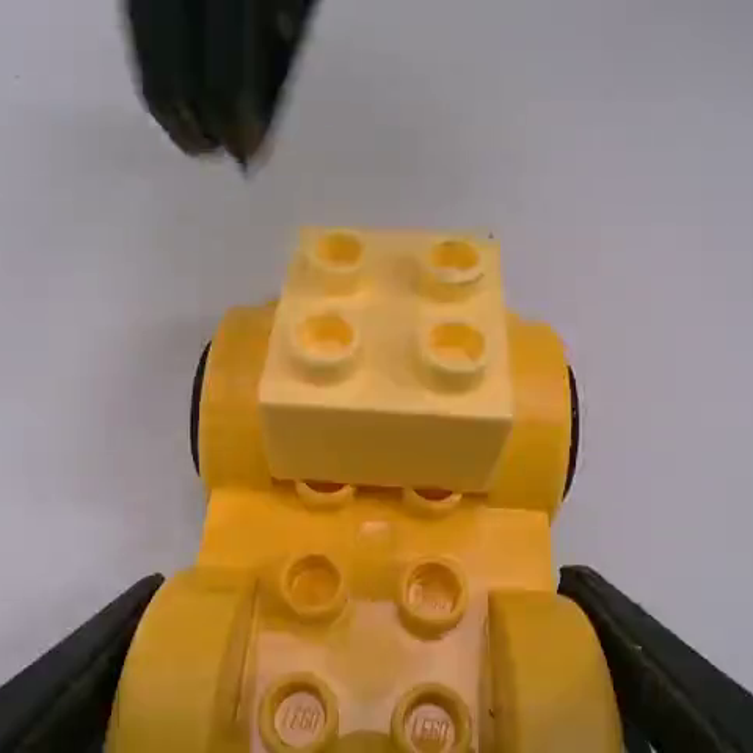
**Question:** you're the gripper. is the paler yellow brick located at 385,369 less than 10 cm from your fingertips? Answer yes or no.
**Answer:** yes

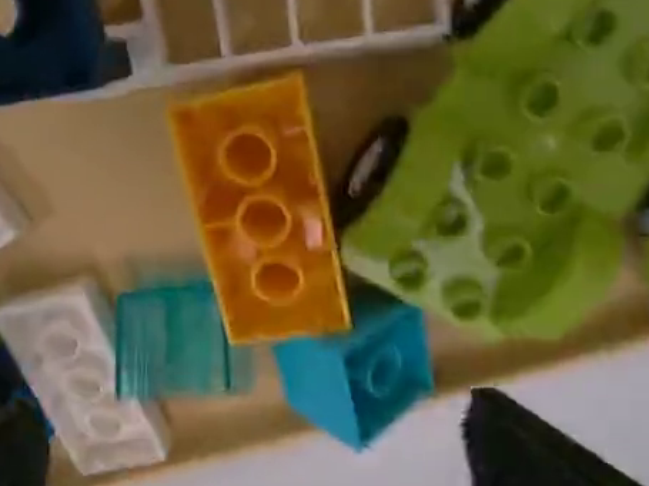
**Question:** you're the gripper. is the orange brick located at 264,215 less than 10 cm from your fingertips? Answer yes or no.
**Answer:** yes

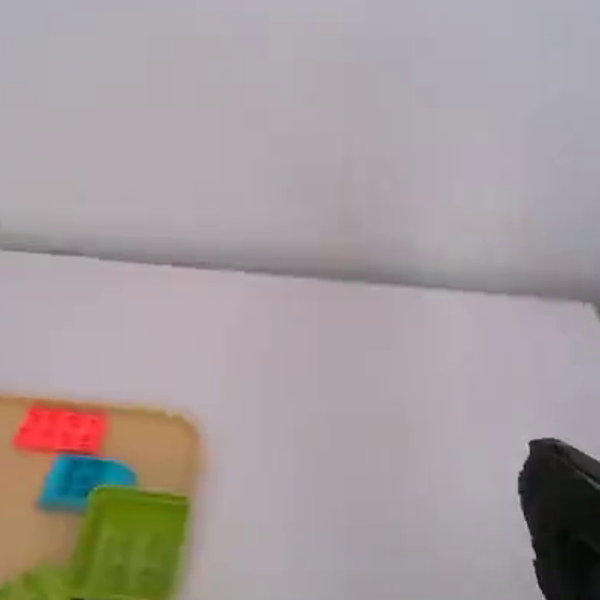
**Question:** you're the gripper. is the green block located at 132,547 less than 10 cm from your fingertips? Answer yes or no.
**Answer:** no

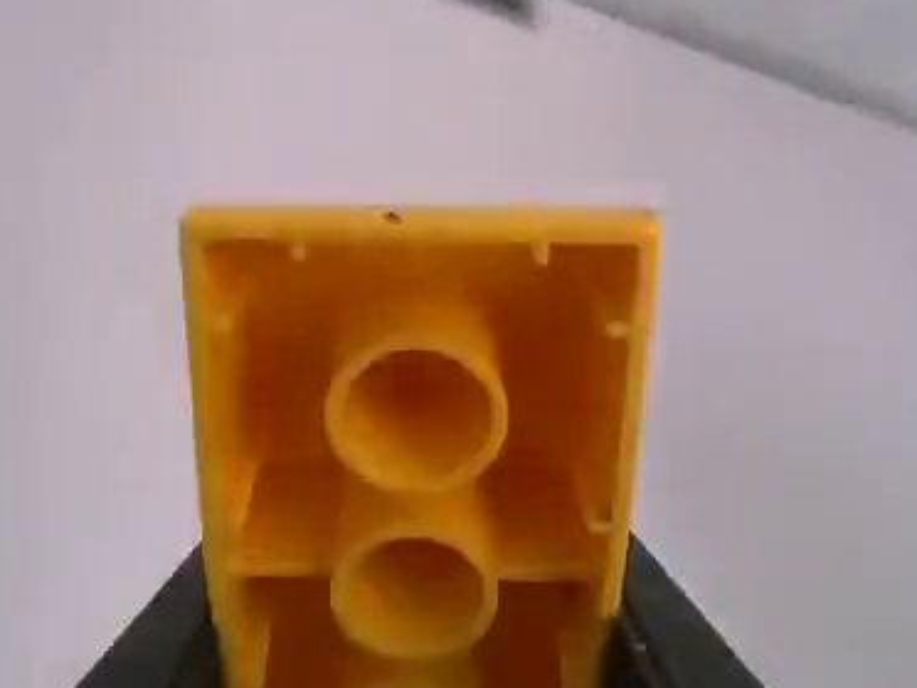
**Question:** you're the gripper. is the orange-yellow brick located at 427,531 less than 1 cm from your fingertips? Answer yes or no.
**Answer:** no

